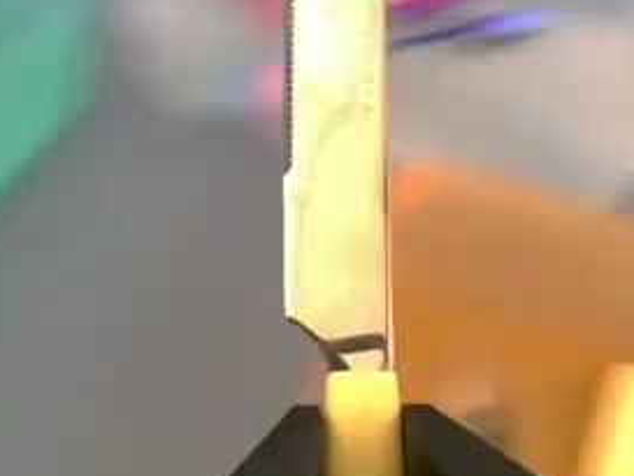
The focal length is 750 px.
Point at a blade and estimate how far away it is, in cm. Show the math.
Location: (335, 33)
Endpoints: (288, 124), (383, 123)
Size in the image = sqrt((383 - 288)^2 + (124 - 123)^2) = 95 px
True size ≈ 1.4 cm
Depth = focal length * true size / size in the image = 750 * 1.4 / 95 = 11.1 cm
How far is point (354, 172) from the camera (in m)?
0.111
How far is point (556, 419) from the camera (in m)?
0.303
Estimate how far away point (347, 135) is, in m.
0.112
